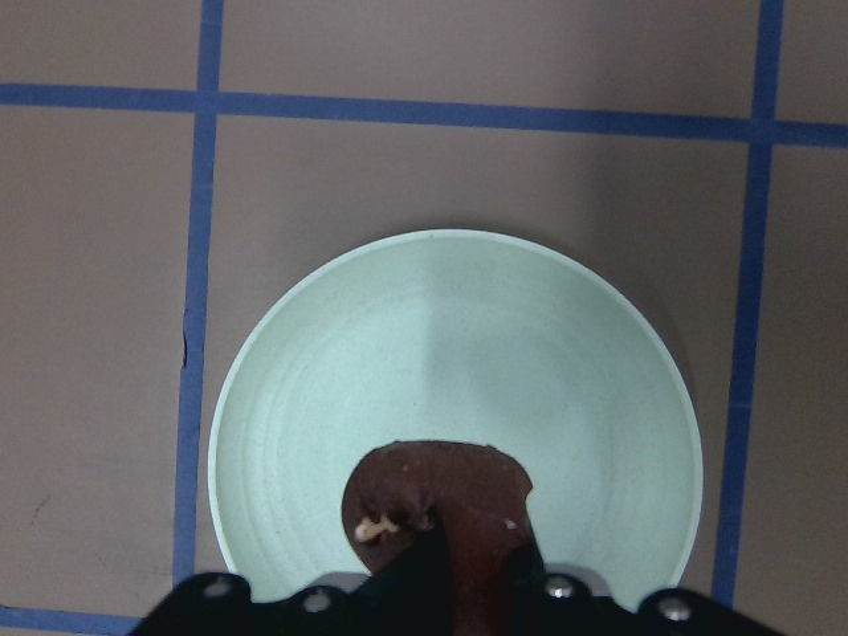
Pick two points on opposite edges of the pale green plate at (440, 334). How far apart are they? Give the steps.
Actual size ≈ 19.1 cm
Edge pixels: (216, 412), (694, 420)
Size in the image = √((694 - 216)² + (420 - 412)²) = 478 px
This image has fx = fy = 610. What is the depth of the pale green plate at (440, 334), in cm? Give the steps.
Distance = focal length · actual size / size in the image = 610 · 19.1 / 478 = 24.4 cm
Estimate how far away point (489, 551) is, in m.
0.128
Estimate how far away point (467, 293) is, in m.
0.262
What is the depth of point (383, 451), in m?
0.156
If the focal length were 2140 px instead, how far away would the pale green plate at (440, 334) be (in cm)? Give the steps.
Distance = focal length · actual size / size in the image = 2140 · 19.1 / 478 = 85.5 cm
